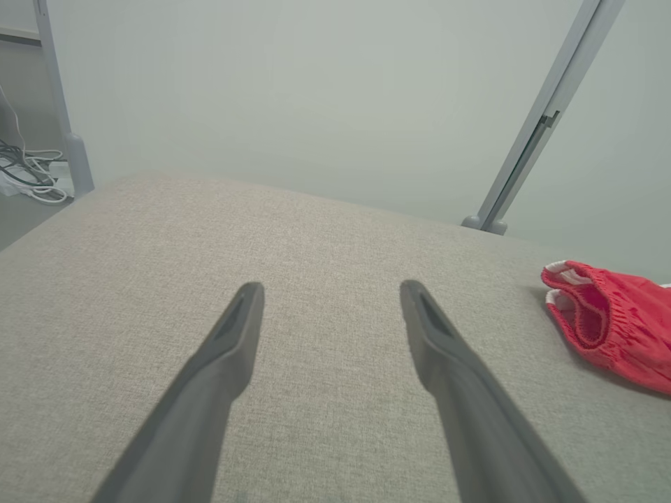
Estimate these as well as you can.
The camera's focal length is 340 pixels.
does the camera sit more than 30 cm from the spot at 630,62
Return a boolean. True
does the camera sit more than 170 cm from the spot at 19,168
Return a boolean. False
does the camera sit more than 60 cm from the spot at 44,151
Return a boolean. True
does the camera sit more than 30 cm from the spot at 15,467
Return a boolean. False
